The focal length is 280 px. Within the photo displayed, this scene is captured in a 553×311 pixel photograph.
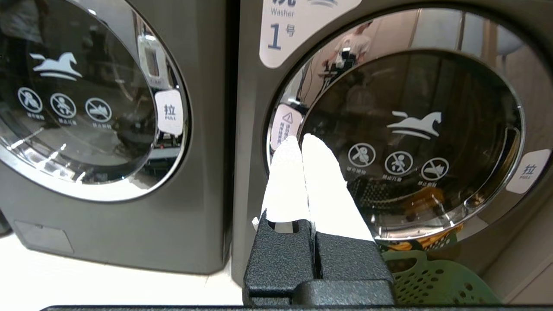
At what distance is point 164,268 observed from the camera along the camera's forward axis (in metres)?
0.88

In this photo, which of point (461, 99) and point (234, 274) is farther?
point (234, 274)

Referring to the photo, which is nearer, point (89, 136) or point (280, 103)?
point (280, 103)

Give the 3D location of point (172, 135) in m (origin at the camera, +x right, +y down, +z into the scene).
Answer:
(-0.223, -0.039, 0.607)

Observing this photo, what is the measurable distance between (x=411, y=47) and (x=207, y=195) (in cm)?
54.2

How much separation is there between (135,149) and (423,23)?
24.08 inches

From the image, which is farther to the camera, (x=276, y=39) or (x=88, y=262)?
(x=88, y=262)

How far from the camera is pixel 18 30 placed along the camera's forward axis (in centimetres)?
52.1

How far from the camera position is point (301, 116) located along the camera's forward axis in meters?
0.53

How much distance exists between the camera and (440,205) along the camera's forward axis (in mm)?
618

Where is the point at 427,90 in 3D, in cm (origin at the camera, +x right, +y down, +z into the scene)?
(26.0, -10.8, 48.4)

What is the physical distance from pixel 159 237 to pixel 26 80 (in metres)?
0.48

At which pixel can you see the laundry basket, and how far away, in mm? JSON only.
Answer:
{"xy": [432, 280], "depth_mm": 717}

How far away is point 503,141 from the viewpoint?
526 mm

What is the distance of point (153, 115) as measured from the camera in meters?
0.59

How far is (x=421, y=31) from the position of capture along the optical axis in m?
0.43

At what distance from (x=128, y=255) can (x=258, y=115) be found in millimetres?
642

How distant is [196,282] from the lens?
0.88 meters
